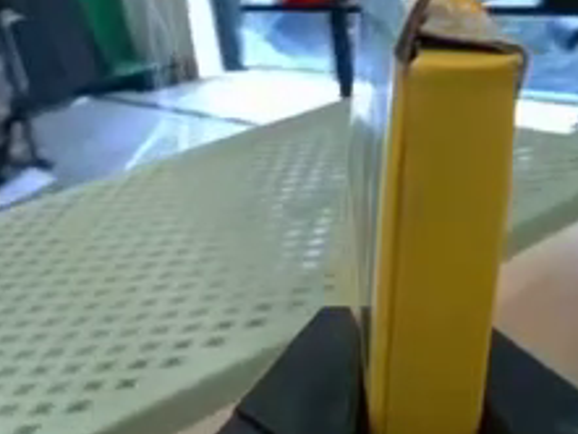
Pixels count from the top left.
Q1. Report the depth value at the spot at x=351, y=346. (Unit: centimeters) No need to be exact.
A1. 9 cm

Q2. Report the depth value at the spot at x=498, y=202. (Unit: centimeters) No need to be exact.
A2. 7 cm

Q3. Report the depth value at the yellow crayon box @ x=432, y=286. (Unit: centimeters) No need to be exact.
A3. 7 cm

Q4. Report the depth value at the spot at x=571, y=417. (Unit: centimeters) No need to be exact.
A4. 7 cm

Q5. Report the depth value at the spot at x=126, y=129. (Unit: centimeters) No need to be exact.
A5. 408 cm

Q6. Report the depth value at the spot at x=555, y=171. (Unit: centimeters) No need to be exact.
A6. 38 cm

